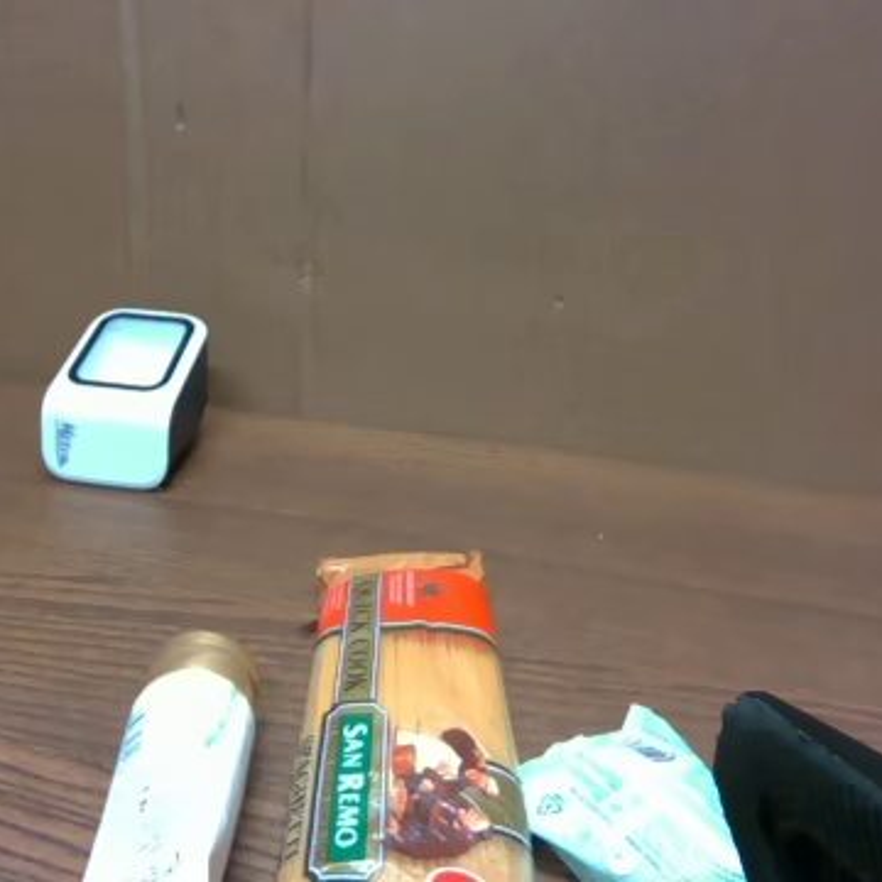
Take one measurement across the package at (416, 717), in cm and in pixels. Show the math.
Actual span: about 7.9 cm
Edge pixels: (307, 717), (508, 717)
Span in pixels = 508 - 307 = 201 px
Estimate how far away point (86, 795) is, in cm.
30.9
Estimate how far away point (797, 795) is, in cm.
7.8
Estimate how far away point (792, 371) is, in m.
0.558
